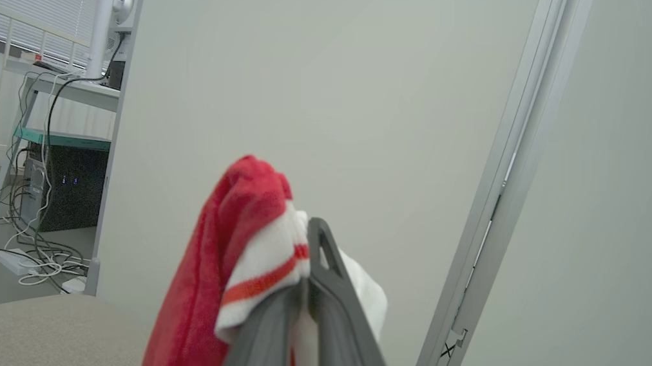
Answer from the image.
viewer distance to the spot at pixel <158, 89> (cm) ... 85.6
the spot at pixel <2, 86> depth (from camera) (cm) ... 189.3
depth of the spot at pixel <435, 145> (cm) ... 58.2
the spot at pixel <7, 6> depth (from camera) (cm) ... 189.0
the spot at pixel <642, 47> depth (cm) ... 47.7
far object the spot at pixel <424, 33> vs the spot at pixel <216, 15> ... spot at pixel <216, 15>
line length the spot at pixel <7, 6> to the spot at pixel <158, 89> (cm) ... 211.3
